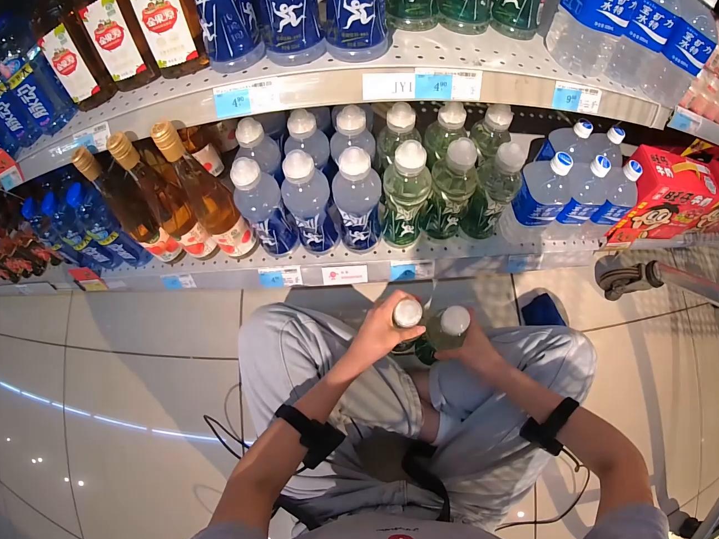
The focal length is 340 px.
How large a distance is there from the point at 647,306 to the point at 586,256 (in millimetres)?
318

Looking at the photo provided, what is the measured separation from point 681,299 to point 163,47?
4.377ft

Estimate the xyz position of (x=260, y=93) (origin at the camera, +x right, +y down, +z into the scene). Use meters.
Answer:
(-0.116, -0.199, 0.342)

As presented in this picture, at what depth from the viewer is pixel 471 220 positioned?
1.810 feet

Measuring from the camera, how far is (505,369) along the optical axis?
0.425 metres

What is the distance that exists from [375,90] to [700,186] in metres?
0.671

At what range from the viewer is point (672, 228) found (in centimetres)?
54.4

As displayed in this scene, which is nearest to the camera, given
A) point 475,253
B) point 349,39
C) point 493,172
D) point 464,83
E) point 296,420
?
point 349,39

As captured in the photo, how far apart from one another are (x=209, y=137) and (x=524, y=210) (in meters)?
0.613

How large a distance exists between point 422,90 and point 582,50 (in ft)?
0.729

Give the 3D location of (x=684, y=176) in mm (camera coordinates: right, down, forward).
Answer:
(626, -181, 417)

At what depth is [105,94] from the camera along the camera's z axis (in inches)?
13.23

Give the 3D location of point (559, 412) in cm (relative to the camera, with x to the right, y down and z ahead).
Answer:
(24.6, 18.1, 34.6)

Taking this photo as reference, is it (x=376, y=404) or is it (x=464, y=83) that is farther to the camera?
(x=376, y=404)

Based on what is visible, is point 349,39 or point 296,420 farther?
point 296,420

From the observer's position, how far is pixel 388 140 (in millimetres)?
479

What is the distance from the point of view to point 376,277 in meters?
0.629

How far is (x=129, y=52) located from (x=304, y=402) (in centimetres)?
50.0

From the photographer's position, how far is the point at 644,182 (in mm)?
438

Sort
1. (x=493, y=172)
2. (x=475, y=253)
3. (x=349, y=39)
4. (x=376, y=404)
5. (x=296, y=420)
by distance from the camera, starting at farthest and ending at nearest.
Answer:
(x=475, y=253), (x=376, y=404), (x=493, y=172), (x=296, y=420), (x=349, y=39)

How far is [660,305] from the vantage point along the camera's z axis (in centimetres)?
67.6

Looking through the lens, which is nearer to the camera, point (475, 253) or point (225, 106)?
point (225, 106)

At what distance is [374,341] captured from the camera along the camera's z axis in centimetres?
45.1
